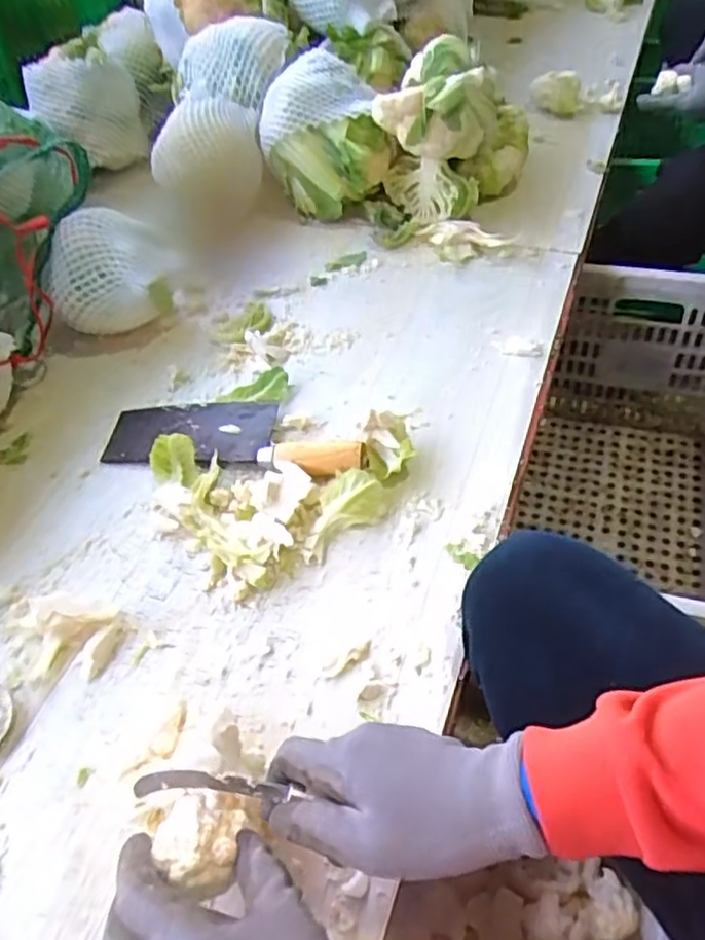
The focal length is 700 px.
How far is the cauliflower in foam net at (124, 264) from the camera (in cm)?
79.9
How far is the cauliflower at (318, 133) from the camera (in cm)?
94.9
